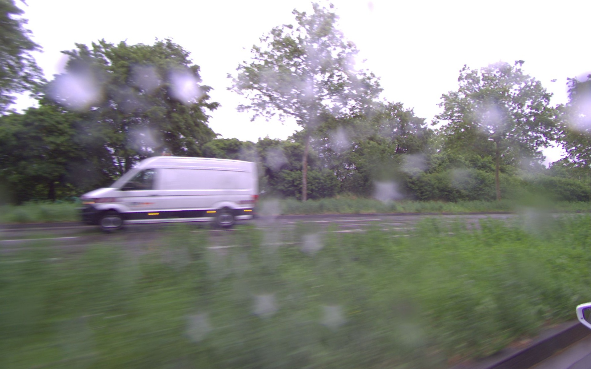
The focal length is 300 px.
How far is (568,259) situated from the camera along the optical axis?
493 cm

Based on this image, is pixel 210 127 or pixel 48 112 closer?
pixel 48 112

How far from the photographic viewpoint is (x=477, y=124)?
75.1ft

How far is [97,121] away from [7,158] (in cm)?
527

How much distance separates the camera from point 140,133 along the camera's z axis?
20406mm

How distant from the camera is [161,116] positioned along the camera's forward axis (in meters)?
22.2

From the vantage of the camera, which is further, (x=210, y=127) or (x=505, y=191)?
(x=505, y=191)

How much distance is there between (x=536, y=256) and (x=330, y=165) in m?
27.7

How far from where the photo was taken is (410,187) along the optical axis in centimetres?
2948

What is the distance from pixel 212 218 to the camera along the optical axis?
1111 cm

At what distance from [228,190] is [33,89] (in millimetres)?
13157

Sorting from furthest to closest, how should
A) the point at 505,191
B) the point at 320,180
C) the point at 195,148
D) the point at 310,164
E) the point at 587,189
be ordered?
the point at 587,189 → the point at 505,191 → the point at 310,164 → the point at 320,180 → the point at 195,148

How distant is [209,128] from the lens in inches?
1004

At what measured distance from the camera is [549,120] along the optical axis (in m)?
21.3

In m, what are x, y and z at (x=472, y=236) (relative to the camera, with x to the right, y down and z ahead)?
(3.79, 1.05, 6.57)

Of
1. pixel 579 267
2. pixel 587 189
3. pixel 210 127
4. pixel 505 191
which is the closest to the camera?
pixel 579 267

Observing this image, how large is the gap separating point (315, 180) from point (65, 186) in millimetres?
20496

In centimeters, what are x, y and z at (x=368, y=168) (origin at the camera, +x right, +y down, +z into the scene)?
(635, -159, 2708)

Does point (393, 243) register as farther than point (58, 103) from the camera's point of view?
No

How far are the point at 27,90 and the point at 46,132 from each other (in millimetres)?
2687

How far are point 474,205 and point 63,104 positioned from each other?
29975mm

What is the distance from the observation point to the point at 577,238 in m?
6.21

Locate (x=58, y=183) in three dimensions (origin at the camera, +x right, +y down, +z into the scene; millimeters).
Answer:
(-18788, -246, 23842)
